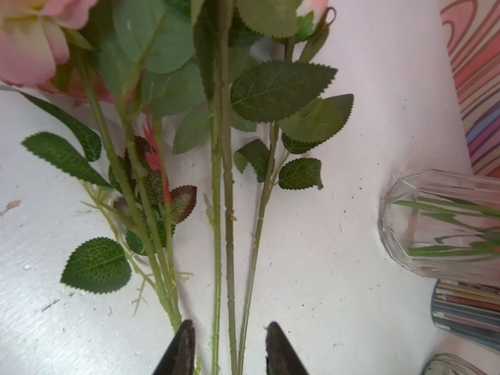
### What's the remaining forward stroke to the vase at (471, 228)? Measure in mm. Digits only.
113

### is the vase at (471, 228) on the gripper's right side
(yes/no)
Yes.

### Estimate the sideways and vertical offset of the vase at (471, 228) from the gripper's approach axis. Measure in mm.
right: 219, then down: 25

